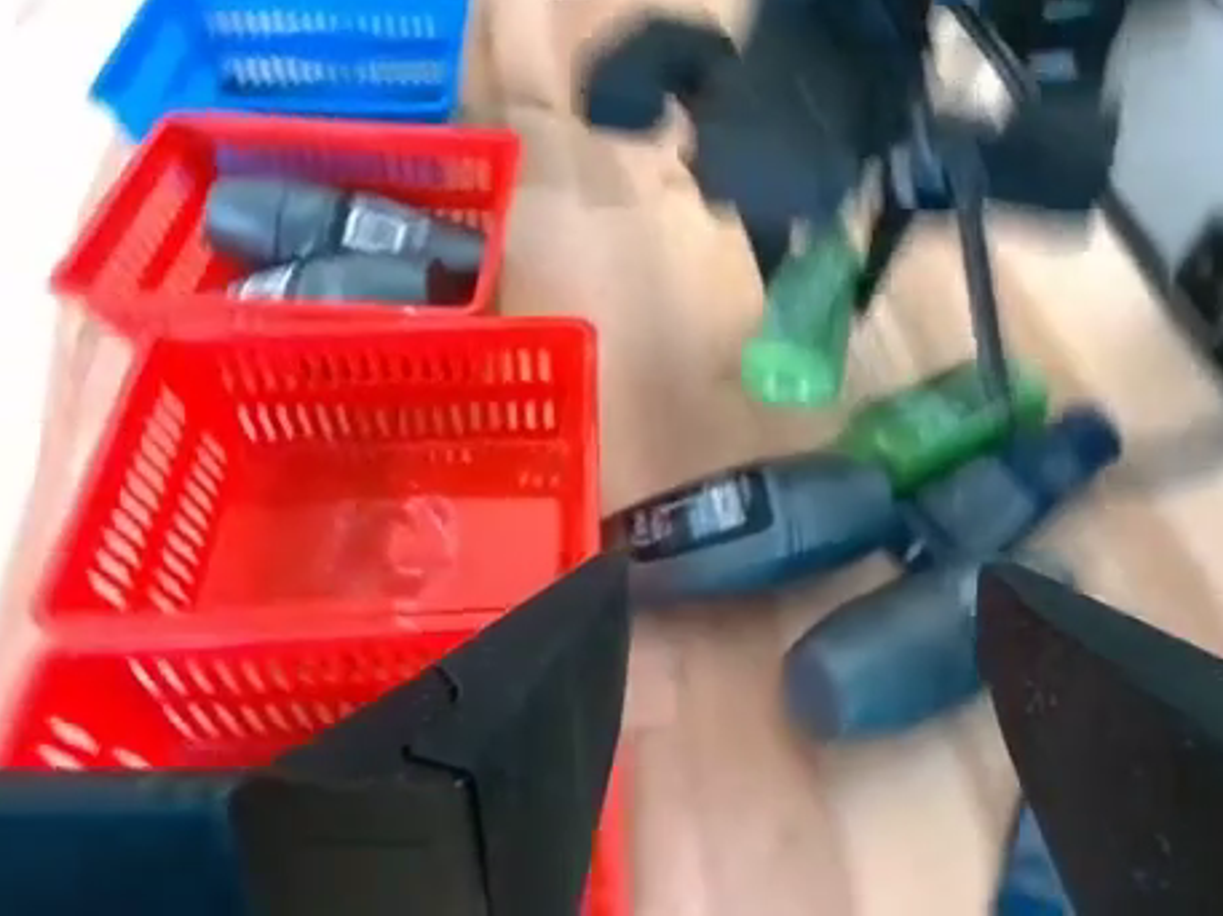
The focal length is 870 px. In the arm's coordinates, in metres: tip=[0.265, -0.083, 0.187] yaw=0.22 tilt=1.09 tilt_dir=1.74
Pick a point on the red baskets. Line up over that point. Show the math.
Red baskets: at (322, 488)
Going straight down, the gripper lands: below the picture
Error right in the picture: about -0.160 m
Error up in the picture: about 0.162 m
Picture right, in the arm's axes = (cos(yaw), sin(yaw)) = (cos(0.22), sin(0.22)) = (0.976, 0.218)
Picture up, in the arm's axes = (-sin(yaw), cos(yaw)) = (-0.218, 0.976)
Move = error right * picture right + error up * picture up = -0.160 * (0.976, 0.218) + 0.162 * (-0.218, 0.976) = (-0.191, 0.123) m
Target = tip + move = (0.265, -0.083) + (-0.191, 0.123) = (0.074, 0.040) m
Length of the move = sqrt((-0.191)^2 + 0.123^2) = 0.227 m
Lined up already (within 0.02 m)? 0.227 >= 0.02, so no
